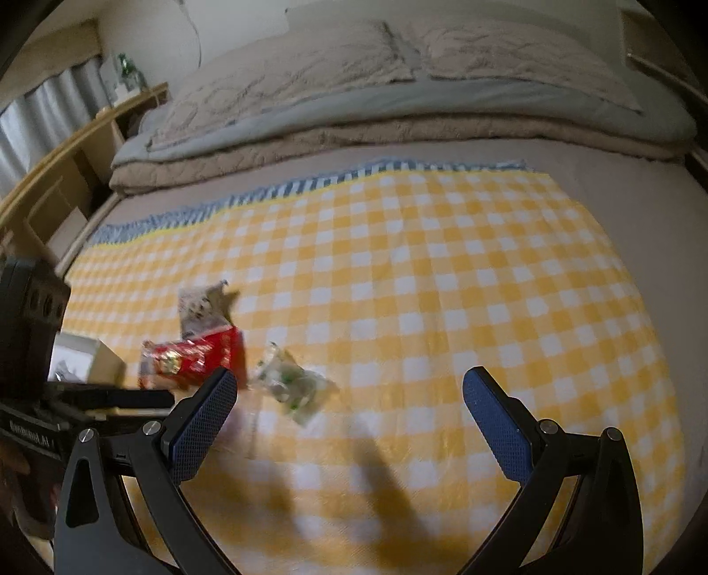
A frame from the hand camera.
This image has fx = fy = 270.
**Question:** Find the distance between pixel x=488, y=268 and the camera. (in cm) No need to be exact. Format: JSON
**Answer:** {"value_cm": 23}

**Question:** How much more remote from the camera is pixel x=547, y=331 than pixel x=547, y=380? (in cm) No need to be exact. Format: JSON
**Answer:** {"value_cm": 2}

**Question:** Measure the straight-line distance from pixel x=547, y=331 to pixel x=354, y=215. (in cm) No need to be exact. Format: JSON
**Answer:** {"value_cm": 23}

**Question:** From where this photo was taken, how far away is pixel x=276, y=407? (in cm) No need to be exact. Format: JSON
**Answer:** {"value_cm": 19}

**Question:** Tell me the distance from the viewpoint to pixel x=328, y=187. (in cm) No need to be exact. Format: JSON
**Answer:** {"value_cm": 35}

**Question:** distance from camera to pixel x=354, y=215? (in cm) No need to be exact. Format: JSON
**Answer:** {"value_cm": 31}

